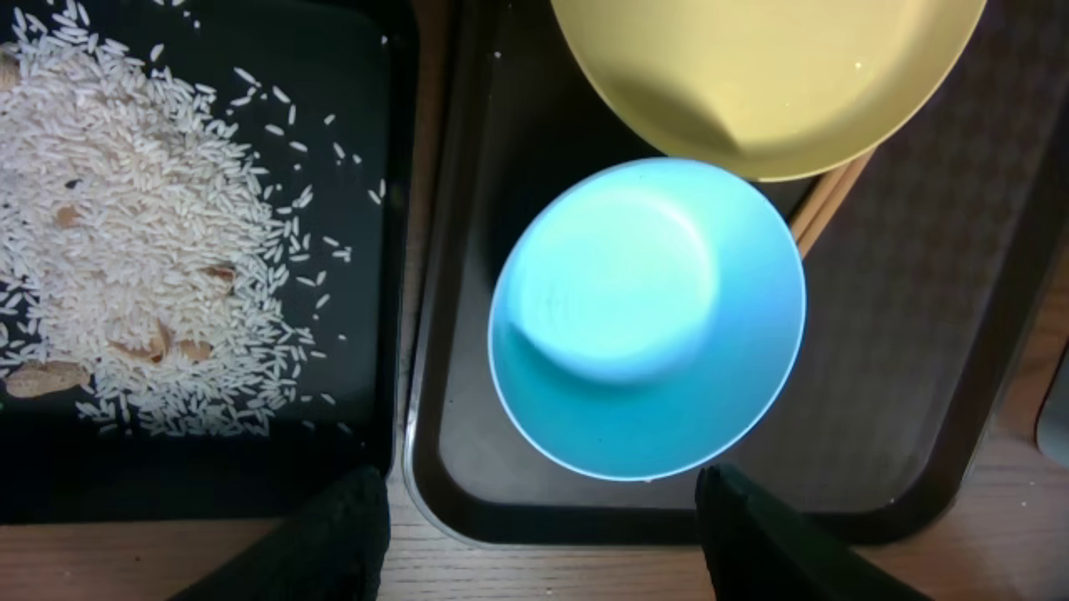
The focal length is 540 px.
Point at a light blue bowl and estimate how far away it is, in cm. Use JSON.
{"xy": [647, 309], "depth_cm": 24.0}
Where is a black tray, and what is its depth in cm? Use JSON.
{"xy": [929, 259], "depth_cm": 26.6}
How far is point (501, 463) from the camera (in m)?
0.249
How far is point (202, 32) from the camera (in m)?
0.181
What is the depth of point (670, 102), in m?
0.218
